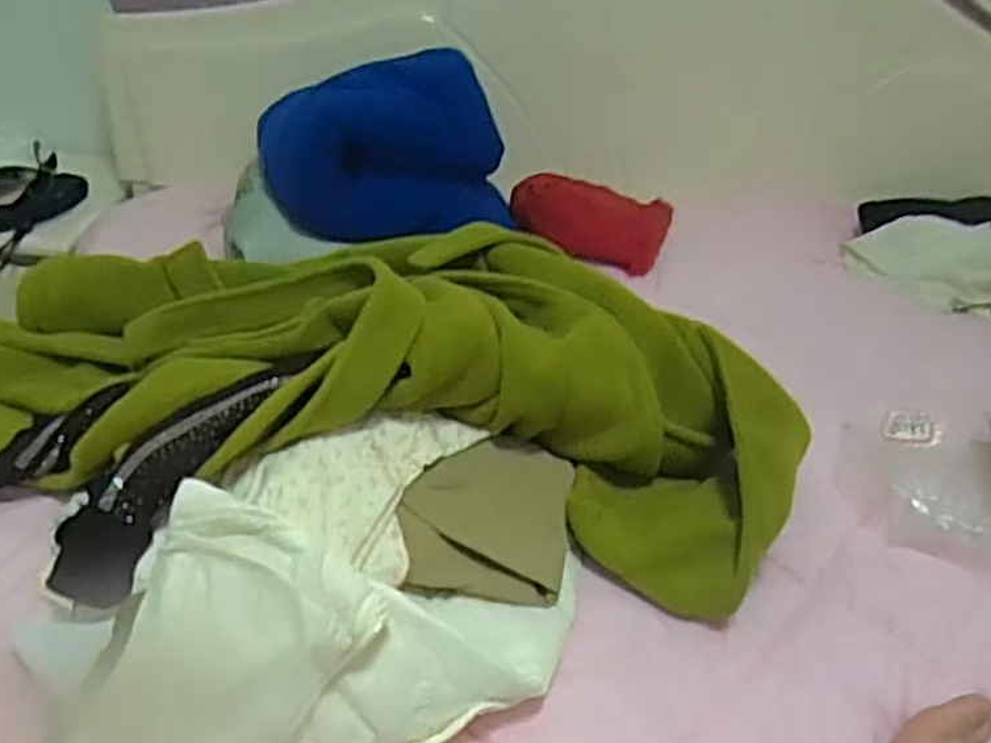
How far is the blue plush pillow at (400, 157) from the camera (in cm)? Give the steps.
Opposite edges: (258, 145), (504, 145)
Actual span ≈ 34.8 cm
Span in the image = 504 − 258 = 246 px
Focal length ≈ 900 px
Depth = focal length × actual span / span in the image = 900 × 34.8 / 246 = 127.3 cm
